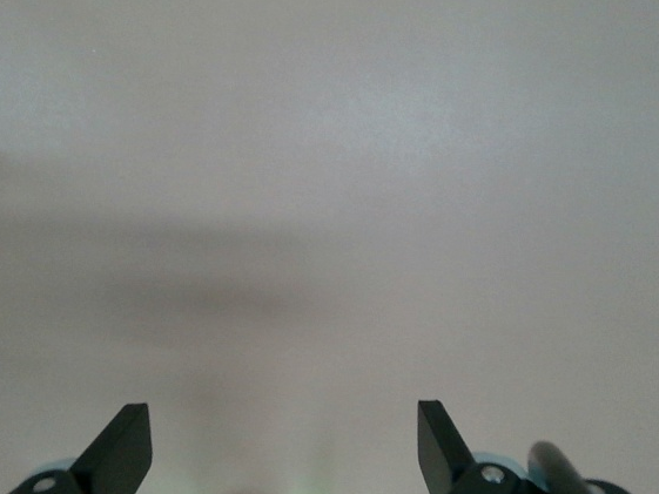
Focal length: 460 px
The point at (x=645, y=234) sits 63.8 centimeters from the camera.
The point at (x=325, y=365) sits 67.2 centimeters from the camera.
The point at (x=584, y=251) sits 64.2 centimeters from the camera.
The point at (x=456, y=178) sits 62.4 centimeters from the camera.
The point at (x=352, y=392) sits 68.0 centimeters from the camera.
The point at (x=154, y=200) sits 62.8 centimeters from the camera.
